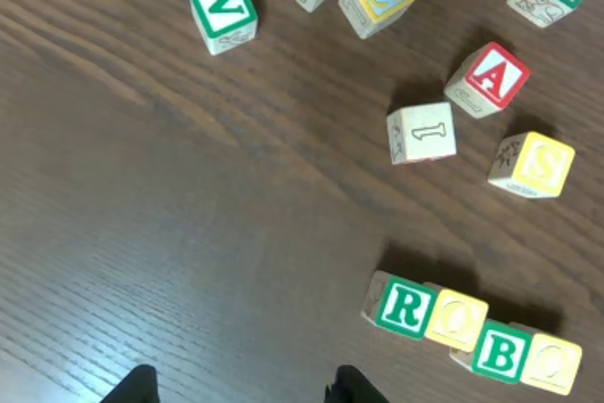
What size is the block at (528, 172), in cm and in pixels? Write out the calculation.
Physical size ≈ 3.6 cm
Opposite edges: (520, 195), (543, 135)
Size in pixels = √((543 - 520)² + (195 - 135)²) = 64 px
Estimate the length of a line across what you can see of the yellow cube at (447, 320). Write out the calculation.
Physical size ≈ 3.0 cm
Opposite edges: (440, 343), (457, 293)
Size in pixels = √((457 - 440)² + (343 - 293)²) = 53 px
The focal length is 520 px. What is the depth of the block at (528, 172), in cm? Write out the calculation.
Distance from the camera = focal length · physical size / size in pixels = 520 · 3.6 / 64 = 29.2 cm
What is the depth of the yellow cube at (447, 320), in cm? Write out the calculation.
Distance from the camera = focal length · physical size / size in pixels = 520 · 3.0 / 53 = 29.4 cm
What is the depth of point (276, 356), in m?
0.322
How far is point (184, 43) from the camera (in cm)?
32.1
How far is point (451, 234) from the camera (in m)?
0.323
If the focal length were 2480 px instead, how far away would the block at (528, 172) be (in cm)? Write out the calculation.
Distance from the camera = focal length · physical size / size in pixels = 2480 · 3.6 / 64 = 139.5 cm
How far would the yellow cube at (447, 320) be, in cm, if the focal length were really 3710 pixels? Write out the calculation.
Distance from the camera = focal length · physical size / size in pixels = 3710 · 3.0 / 53 = 210.0 cm
